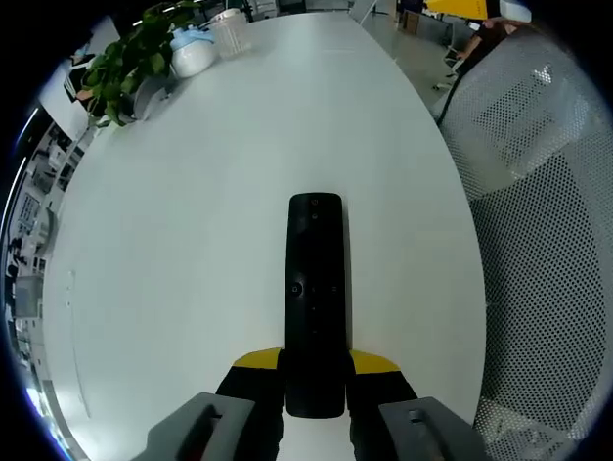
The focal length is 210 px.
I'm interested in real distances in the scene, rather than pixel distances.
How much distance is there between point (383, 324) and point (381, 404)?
3.00 inches

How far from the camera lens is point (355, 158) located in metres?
0.17

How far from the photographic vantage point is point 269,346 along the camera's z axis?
0.12 meters

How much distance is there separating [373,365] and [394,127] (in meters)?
0.21

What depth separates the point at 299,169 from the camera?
0.17m

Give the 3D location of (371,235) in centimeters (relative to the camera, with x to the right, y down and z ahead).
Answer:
(4.7, 0.3, 14.5)

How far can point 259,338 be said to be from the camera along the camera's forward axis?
12.7 centimetres

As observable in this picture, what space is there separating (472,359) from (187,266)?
24.9 cm

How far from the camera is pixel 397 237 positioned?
14.2 centimetres

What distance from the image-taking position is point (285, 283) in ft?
0.40

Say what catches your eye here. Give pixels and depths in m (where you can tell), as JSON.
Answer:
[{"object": "plant", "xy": [122, 65]}, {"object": "white table", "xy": [190, 211], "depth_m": 0.176}, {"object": "white mesh chair", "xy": [542, 221]}, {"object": "long black remote control", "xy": [316, 291], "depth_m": 0.114}]

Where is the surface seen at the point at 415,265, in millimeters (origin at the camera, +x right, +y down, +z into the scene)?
(78, 24, 132)

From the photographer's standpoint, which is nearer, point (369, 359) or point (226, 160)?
point (369, 359)

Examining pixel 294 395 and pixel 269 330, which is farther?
pixel 269 330

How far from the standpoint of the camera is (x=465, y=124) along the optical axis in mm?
156

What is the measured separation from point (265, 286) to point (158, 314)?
0.11 m

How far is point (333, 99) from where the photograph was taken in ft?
0.70

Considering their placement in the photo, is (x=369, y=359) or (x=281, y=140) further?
(x=281, y=140)
